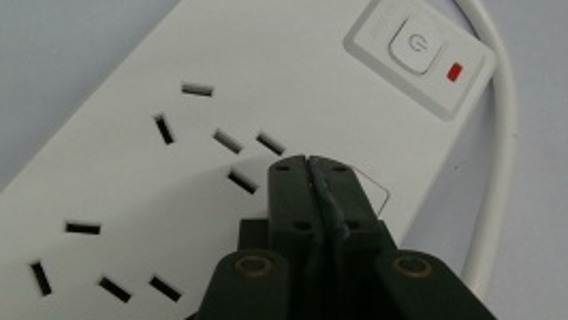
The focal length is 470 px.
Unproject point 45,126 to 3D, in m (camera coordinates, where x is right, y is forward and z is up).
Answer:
(-0.070, 0.135, 0.010)

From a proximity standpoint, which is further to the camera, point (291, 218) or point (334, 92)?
point (334, 92)

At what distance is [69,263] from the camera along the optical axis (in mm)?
102

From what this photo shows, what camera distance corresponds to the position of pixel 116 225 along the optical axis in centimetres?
10.7

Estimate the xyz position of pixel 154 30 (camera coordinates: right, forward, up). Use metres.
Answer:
(-0.034, 0.125, 0.034)

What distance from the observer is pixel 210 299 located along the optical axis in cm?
6.5

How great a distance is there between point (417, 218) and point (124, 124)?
0.096m

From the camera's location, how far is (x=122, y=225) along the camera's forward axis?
10.7 cm

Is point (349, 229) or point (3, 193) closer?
point (349, 229)

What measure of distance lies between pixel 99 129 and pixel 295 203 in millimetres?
57

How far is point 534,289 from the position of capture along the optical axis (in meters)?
0.154

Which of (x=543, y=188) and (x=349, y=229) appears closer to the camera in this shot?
(x=349, y=229)

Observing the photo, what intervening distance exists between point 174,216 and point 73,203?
0.023 metres

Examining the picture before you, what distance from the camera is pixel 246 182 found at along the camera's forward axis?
0.117 metres

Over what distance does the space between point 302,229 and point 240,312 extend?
0.023 m

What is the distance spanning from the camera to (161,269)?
4.17 inches

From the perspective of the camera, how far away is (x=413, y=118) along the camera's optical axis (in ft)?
0.440

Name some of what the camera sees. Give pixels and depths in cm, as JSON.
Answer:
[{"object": "power strip", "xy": [144, 201], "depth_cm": 11.0}]
